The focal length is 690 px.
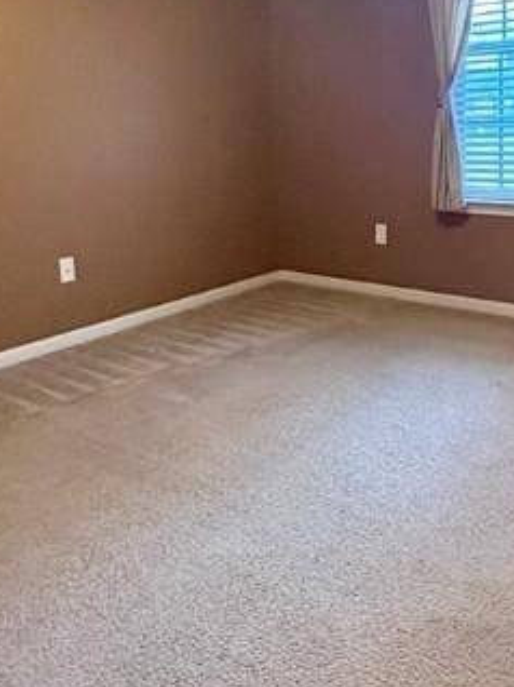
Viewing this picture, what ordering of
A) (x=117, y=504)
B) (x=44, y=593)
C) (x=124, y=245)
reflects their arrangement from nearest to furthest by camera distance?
(x=44, y=593) → (x=117, y=504) → (x=124, y=245)

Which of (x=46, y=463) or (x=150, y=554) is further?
(x=46, y=463)

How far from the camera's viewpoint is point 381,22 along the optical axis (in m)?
3.67

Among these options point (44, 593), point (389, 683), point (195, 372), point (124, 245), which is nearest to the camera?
point (389, 683)

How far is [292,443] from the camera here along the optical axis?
2.46 m

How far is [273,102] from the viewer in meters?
4.36

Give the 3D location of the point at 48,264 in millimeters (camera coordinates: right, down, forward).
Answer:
(-1017, -426, 3549)

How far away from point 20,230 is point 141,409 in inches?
47.3

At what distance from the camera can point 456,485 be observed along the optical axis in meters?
2.12

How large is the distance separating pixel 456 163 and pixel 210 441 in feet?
6.77

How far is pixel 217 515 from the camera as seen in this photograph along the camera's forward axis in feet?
6.84

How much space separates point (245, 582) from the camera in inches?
71.2

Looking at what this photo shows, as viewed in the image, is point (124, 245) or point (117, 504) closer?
point (117, 504)

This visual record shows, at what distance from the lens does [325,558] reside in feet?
6.09

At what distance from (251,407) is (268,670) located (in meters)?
1.29

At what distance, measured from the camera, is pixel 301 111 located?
13.9ft

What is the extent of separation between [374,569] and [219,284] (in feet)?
9.11

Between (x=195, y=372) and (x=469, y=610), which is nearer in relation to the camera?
(x=469, y=610)

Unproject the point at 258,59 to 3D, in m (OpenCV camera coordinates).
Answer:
(0.01, -1.84, 4.23)

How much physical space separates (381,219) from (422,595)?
2.72 metres

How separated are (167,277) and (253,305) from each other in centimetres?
53

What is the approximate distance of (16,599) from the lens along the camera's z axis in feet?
6.04

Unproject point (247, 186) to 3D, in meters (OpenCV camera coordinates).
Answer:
(-0.05, -1.03, 4.38)
